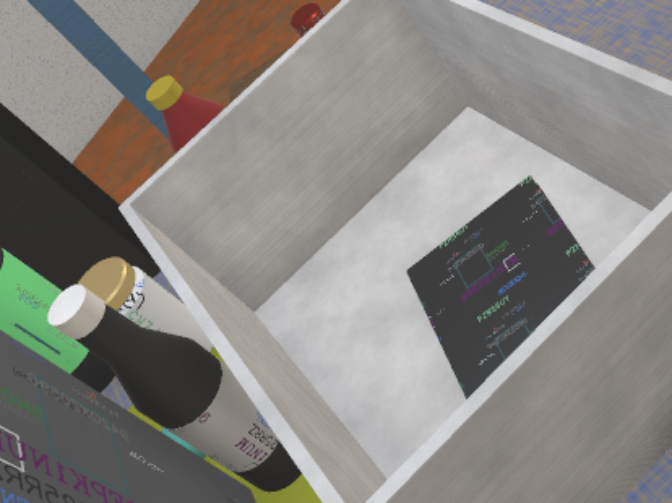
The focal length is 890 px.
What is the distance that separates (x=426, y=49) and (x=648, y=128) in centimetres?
29.8

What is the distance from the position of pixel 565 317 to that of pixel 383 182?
424 millimetres

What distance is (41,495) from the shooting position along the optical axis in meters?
0.47

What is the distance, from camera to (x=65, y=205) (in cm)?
237.8

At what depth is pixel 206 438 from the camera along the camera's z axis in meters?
0.65

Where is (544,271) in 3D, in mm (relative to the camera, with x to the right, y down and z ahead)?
(151, 15, 635)

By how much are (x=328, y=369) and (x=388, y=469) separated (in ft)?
0.40

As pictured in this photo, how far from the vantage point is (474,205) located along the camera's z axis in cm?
76.6

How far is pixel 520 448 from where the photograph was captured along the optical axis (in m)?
0.47

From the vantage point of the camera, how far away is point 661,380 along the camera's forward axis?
50.5 centimetres

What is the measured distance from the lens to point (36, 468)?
482mm

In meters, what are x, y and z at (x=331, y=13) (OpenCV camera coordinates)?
(-0.003, -0.198, 0.746)

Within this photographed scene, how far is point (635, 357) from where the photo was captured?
0.48m

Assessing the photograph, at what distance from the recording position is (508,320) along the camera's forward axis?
2.085ft

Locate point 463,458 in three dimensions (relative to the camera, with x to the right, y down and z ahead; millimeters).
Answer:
(65, 105, 449)
